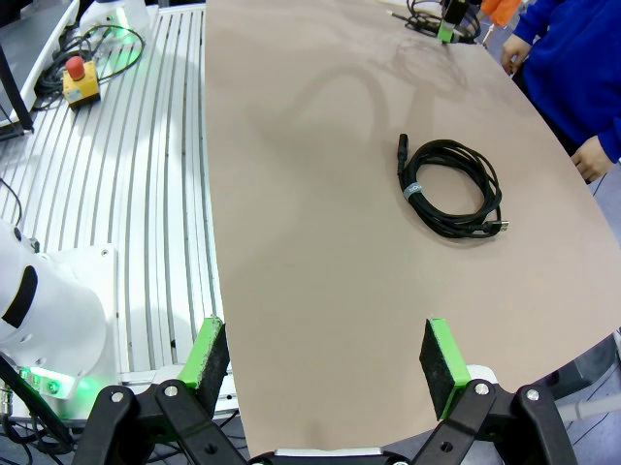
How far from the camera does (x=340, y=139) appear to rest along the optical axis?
41.6cm

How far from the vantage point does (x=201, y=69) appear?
26.69 inches

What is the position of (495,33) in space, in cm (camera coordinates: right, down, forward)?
(201.5, -229.3, 299.3)

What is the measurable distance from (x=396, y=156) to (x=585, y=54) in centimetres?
61.1

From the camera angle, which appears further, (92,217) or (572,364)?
(572,364)

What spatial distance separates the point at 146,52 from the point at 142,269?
1.913 feet

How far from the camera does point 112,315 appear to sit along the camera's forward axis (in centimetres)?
40.7

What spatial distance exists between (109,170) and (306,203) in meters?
0.387

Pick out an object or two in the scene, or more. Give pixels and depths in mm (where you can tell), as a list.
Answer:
- small grey band (414, 190)
- plug (403, 145): 403 mm

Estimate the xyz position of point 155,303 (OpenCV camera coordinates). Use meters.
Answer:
(-0.208, 0.083, 0.433)

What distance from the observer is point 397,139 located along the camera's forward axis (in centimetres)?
43.0

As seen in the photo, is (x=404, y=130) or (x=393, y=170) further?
(x=404, y=130)

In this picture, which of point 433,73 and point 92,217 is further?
point 433,73

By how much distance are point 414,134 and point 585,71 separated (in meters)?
0.549

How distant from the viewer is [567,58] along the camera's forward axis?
1.907ft

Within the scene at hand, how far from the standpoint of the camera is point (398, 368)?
0.292 meters

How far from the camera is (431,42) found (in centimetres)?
59.9

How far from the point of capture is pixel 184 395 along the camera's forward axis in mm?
88
